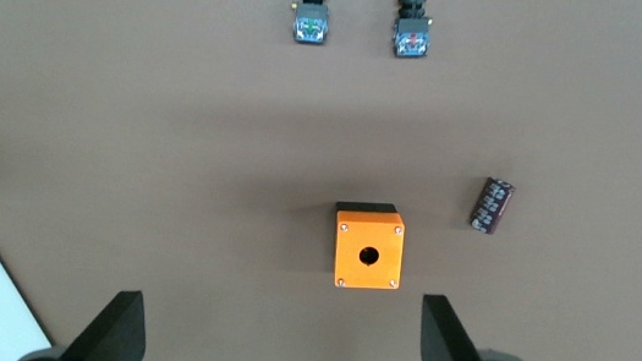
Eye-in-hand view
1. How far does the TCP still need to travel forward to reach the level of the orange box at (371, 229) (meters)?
0.342 m
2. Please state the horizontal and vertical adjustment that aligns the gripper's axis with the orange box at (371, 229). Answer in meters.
right 0.071 m, down 0.084 m
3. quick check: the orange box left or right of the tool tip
right
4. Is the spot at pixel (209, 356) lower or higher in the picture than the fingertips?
lower
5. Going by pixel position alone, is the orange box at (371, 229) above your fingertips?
yes
